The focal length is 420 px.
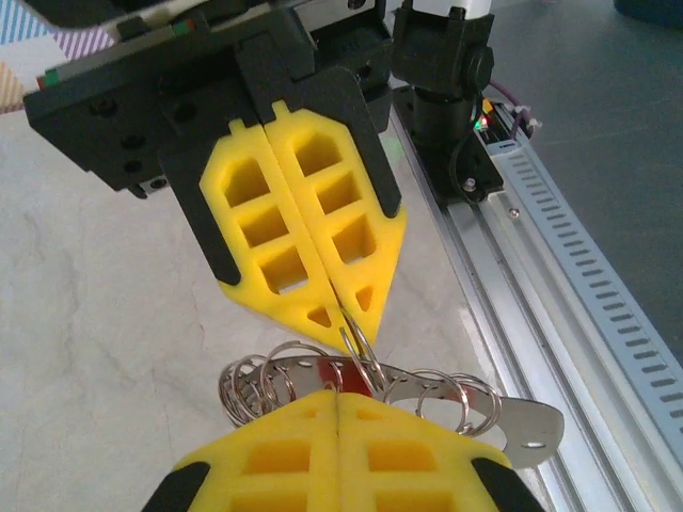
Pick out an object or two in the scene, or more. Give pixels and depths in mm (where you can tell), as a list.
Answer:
- red key [349,376]
- silver perforated strip [523,427]: 129 mm

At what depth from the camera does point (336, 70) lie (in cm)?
10.1

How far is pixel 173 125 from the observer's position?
0.332ft

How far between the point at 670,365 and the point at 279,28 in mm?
364

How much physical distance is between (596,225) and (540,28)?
35.0 centimetres

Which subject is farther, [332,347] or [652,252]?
[652,252]

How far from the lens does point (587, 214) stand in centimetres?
39.6

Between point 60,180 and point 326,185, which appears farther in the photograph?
point 60,180

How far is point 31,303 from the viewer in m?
0.422

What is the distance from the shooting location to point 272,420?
0.251ft

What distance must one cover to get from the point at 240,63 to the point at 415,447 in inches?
3.58

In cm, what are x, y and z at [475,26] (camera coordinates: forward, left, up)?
(34.3, -11.5, 19.1)

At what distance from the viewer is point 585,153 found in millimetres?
439

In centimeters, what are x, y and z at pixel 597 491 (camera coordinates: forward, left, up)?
(27.3, -17.2, -15.4)

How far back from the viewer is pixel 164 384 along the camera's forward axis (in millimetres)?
354

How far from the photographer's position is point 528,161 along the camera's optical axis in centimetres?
44.4

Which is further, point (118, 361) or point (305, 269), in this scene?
point (118, 361)

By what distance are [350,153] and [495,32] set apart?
611mm
